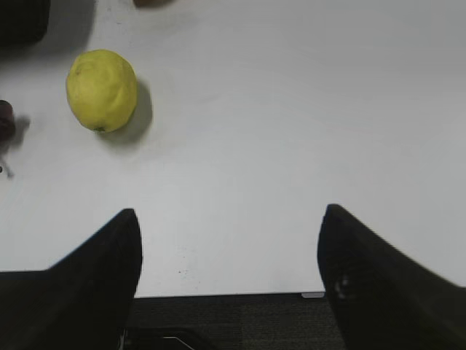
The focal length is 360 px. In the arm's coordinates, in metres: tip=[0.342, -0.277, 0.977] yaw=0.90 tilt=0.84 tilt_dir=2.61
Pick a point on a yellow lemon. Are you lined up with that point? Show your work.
Yellow lemon: pixel (103, 89)
Where the gripper would land, going straight down: (263, 284)
Offset right in the picture ≈ -0.138 m
Offset up in the picture ≈ 0.172 m
Picture right, in the arm's axes = (cos(yaw), sin(yaw)) = (cos(0.90), sin(0.90)) = (0.622, 0.783)
Picture up, in the arm's axes = (-sin(yaw), cos(yaw)) = (-0.783, 0.622)
Move = offset right · picture right + offset up · picture up = -0.138 · (0.622, 0.783) + 0.172 · (-0.783, 0.622) = (-0.221, -0.001) m
Target = tip + move = (0.342, -0.277) + (-0.221, -0.001) = (0.121, -0.278) m
Length of the move = √((-0.221)² + (-0.001)²) = 0.221 m
Lined up (within 0.02 m)? 0.221 ≥ 0.02, so no
